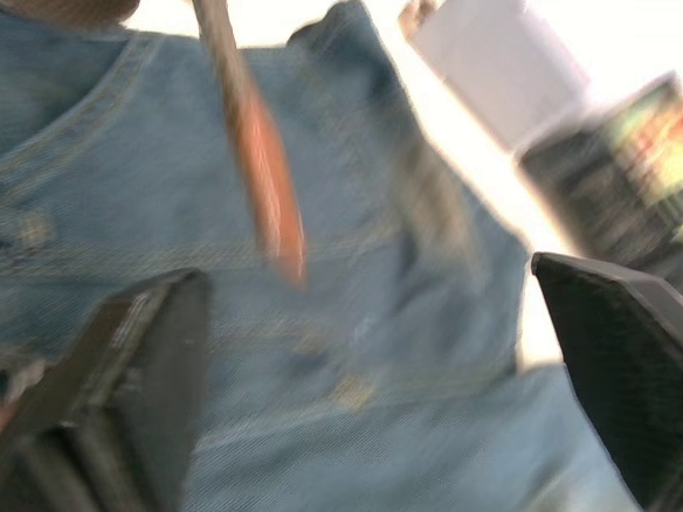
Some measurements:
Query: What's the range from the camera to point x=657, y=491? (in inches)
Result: approx. 2.6 in
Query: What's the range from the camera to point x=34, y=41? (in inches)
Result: approx. 8.1 in
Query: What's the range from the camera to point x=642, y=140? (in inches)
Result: approx. 19.7 in
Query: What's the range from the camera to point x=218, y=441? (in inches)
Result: approx. 6.8 in
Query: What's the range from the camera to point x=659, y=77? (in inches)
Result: approx. 19.9 in
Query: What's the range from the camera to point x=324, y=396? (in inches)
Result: approx. 8.4 in
